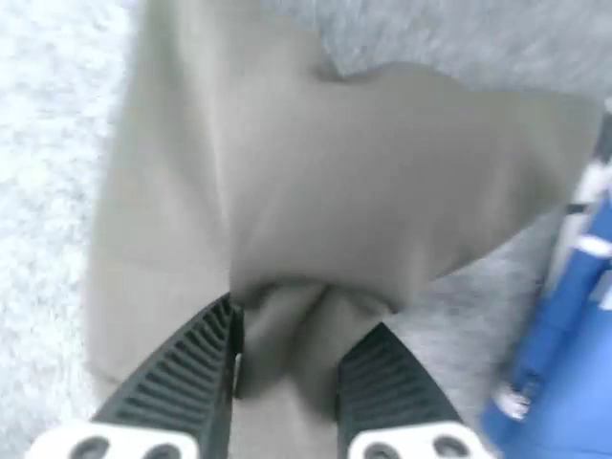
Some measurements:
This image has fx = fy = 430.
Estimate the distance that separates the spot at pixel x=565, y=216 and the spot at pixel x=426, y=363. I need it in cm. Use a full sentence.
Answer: The distance from the spot at pixel x=565, y=216 to the spot at pixel x=426, y=363 is 9.0 cm.
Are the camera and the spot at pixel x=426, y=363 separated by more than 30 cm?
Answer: No
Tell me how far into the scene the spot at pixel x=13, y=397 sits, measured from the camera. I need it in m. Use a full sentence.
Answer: The estimated depth of the spot at pixel x=13, y=397 from the camera is 0.218 m.
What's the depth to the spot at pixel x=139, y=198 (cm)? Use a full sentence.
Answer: The spot at pixel x=139, y=198 sits 17.3 cm from the camera.
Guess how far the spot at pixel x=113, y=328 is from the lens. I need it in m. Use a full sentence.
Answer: The spot at pixel x=113, y=328 lies at roughly 0.192 m from the camera.
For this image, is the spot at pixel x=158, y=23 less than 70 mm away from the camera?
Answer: No
